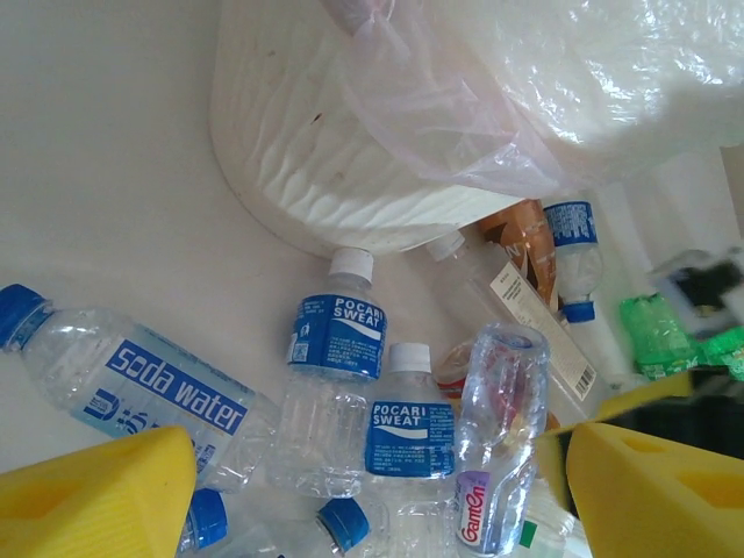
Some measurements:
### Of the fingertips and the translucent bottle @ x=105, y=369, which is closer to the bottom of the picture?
The fingertips

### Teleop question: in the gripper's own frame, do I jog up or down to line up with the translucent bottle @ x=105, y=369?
Down

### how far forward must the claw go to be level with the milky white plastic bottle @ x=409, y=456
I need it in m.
0.145 m

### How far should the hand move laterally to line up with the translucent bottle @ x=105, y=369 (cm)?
13.7 cm left

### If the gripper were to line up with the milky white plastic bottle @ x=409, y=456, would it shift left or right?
Right

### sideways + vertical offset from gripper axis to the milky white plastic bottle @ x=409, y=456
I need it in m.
0.021 m right; 0.157 m down

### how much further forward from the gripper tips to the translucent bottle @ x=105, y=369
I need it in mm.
116 mm

